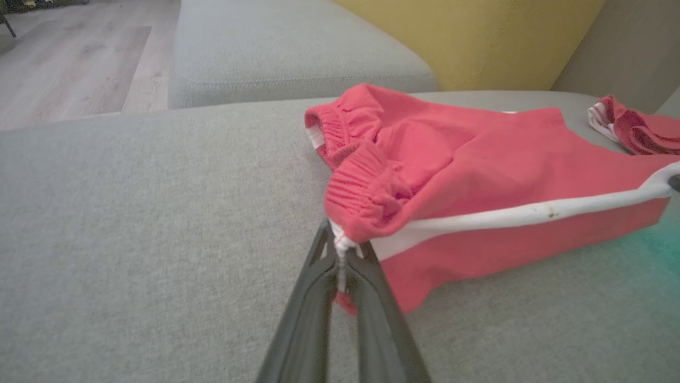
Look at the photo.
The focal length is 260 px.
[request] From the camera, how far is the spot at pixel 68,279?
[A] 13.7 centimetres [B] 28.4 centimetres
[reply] [A] 13.7 centimetres
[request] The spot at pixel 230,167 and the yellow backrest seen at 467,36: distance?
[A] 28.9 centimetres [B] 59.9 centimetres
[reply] [B] 59.9 centimetres
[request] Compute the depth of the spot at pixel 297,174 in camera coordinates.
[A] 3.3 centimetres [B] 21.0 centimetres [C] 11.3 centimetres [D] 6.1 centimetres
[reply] [B] 21.0 centimetres
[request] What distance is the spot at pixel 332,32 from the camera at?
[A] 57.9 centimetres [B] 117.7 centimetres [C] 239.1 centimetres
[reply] [A] 57.9 centimetres
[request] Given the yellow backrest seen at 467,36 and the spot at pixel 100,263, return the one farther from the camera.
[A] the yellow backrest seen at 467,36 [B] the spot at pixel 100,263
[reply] [A] the yellow backrest seen at 467,36
